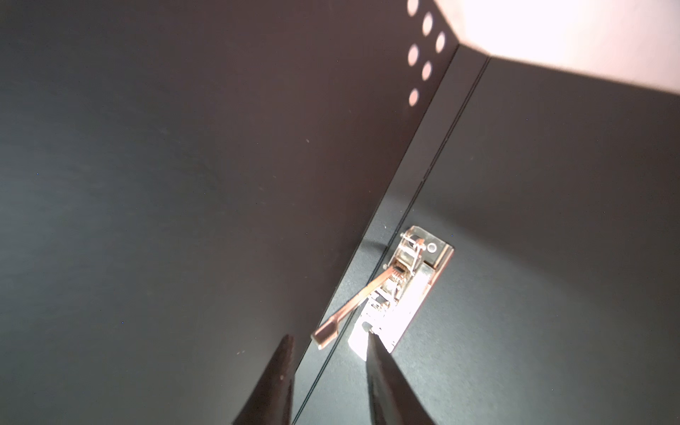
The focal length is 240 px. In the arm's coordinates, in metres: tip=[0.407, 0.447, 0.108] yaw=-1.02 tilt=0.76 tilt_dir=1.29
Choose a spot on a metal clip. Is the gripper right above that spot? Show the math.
Metal clip: at (408, 291)
Where the gripper would land: (390, 296)
Gap right in the picture ≈ 0.012 m
Gap up in the picture ≈ 0.004 m
Picture right, in the arm's axes = (cos(yaw), sin(yaw)) = (cos(-1.02), sin(-1.02)) = (0.523, -0.852)
Picture up, in the arm's axes = (-sin(yaw), cos(yaw)) = (0.852, 0.523)
Move = gap right * picture right + gap up * picture up = 0.012 * (0.523, -0.852) + 0.004 * (0.852, 0.523) = (0.010, -0.008) m
Goal = tip + move = (0.407, 0.447) + (0.010, -0.008) = (0.417, 0.439) m
Distance to move = sqrt(0.010^2 + (-0.008)^2) = 0.013 m
Lined up (within 0.02 m)? 0.013 < 0.02, so yes
